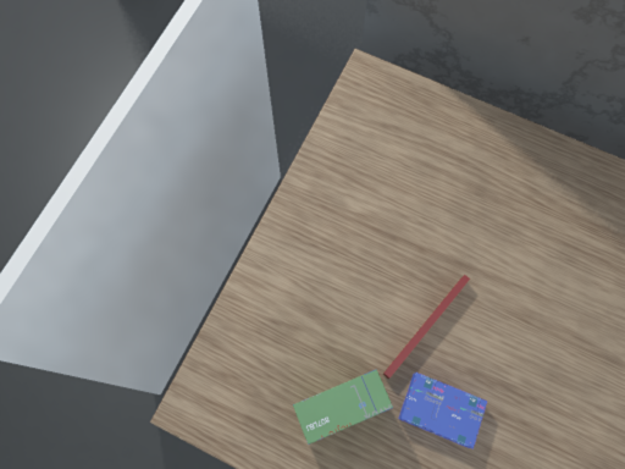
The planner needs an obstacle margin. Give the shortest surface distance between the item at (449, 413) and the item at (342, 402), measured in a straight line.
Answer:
19 mm
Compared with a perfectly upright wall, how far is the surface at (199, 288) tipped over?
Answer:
0 deg
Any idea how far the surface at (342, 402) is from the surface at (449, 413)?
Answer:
147 mm
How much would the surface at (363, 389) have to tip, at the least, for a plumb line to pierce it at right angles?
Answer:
0 deg
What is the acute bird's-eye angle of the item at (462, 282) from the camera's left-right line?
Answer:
49 deg
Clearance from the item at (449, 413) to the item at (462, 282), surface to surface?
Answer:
21 mm
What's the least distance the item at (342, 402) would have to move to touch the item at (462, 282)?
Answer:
14 mm
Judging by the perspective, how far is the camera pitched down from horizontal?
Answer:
72 deg
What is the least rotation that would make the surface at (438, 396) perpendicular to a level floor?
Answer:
90 deg
